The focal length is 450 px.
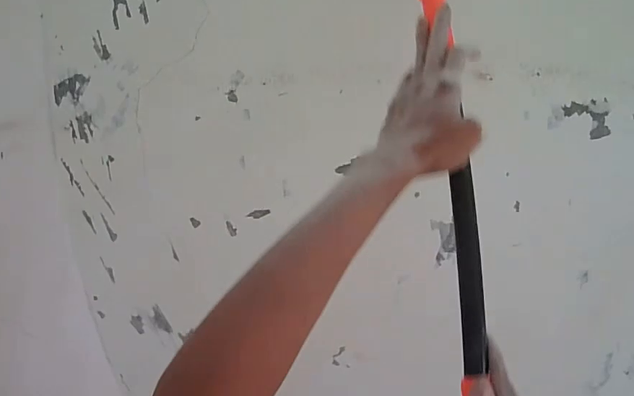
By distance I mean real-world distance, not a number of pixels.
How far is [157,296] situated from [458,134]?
580mm

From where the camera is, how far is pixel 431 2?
44.3 cm

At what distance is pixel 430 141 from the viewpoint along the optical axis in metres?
0.36

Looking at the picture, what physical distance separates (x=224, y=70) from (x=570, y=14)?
517 millimetres

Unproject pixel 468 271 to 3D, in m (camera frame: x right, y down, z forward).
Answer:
(0.129, 0.062, 0.360)

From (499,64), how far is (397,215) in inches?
10.68

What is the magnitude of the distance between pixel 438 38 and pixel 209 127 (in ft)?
1.16

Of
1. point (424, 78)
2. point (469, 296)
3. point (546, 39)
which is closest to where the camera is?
point (469, 296)

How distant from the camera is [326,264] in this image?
0.33 metres

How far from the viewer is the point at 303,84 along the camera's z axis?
0.60 metres

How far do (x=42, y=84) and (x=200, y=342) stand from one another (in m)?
0.57

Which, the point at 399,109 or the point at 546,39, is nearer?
the point at 399,109

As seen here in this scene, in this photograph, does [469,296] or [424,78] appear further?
[424,78]

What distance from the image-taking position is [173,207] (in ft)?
2.19

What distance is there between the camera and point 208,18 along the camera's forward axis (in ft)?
1.92

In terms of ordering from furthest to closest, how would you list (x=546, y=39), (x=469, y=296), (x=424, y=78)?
(x=546, y=39) → (x=424, y=78) → (x=469, y=296)

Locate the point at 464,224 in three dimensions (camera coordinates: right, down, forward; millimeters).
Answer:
(128, 23, 371)

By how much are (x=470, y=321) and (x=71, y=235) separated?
651 millimetres

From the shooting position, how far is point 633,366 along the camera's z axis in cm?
71.5

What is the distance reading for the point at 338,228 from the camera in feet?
1.08

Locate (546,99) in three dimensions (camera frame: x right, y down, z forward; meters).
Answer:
(0.334, -0.148, 0.581)

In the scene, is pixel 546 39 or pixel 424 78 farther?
pixel 546 39

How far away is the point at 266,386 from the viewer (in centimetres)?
30.1
